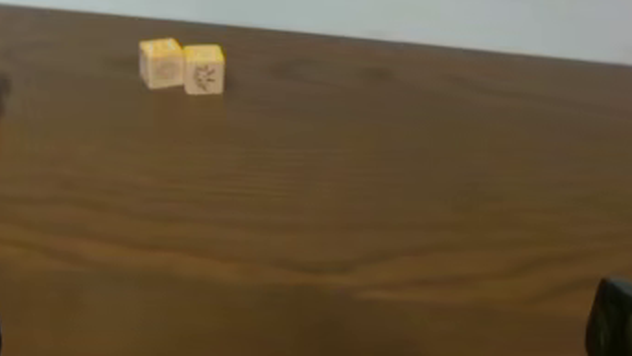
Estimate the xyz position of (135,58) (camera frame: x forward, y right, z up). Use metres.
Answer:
(0.506, -0.158, 0.104)

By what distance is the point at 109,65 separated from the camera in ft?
1.61

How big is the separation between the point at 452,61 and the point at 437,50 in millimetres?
24

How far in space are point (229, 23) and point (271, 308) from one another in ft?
1.17

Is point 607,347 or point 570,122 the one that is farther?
point 570,122

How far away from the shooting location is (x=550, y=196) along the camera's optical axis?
0.42 m

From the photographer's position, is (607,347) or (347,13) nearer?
(607,347)

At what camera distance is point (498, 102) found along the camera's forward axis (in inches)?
20.53

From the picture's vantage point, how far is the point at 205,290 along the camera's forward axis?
315 mm

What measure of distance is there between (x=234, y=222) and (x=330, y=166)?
88mm

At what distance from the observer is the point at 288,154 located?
0.42 metres

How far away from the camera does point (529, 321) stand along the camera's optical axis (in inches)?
12.92

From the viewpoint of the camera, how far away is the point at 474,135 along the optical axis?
1.545 feet

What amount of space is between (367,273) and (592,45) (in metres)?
0.41

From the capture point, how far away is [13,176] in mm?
365

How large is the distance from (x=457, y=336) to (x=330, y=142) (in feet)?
0.57

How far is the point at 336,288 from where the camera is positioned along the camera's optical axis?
1.078ft

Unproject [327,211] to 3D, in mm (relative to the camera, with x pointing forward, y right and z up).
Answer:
(378, 6, -20)

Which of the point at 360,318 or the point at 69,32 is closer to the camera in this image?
the point at 360,318

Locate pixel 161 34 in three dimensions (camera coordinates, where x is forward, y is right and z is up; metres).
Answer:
(0.553, -0.148, 0.137)

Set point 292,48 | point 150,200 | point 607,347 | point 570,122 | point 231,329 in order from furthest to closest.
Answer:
point 292,48 > point 570,122 > point 150,200 > point 231,329 > point 607,347

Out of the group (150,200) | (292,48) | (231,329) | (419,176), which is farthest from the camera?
(292,48)

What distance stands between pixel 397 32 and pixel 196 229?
337 mm
